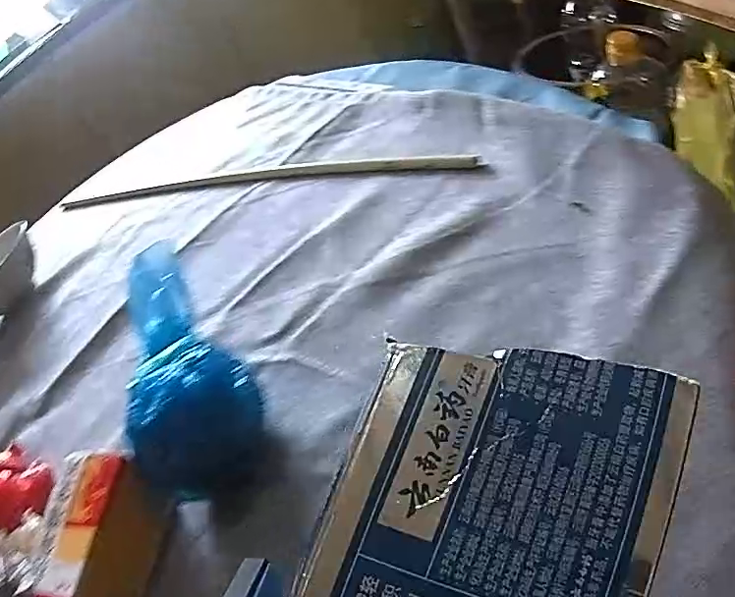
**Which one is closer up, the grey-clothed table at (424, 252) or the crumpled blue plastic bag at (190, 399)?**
Looks like the crumpled blue plastic bag.

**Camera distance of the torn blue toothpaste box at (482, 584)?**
Looks like 8.4 centimeters.

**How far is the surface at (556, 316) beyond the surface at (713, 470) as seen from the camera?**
The gap is 8.3 centimeters.

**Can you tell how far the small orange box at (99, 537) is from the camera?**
Maybe 23.2 centimeters.

